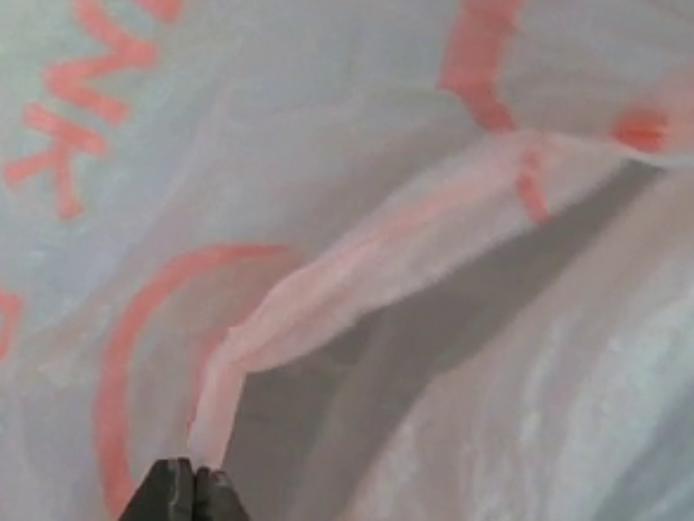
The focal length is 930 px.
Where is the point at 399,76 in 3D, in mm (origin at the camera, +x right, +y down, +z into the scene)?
(9, -34, 180)

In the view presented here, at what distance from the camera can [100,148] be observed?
182 millimetres

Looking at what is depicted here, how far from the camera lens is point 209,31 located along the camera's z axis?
180mm

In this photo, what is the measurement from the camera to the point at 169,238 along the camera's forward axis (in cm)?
17.6

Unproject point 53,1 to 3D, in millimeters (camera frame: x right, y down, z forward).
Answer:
(-59, -52, 185)

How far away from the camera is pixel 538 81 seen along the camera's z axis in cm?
18.1

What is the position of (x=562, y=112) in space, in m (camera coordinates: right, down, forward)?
(0.038, -0.026, 0.180)

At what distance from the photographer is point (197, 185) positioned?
178 mm

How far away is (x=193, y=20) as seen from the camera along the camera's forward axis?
18.1 centimetres

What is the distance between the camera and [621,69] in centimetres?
18.2

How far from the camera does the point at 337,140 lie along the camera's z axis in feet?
0.582

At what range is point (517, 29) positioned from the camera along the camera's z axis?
0.182 meters
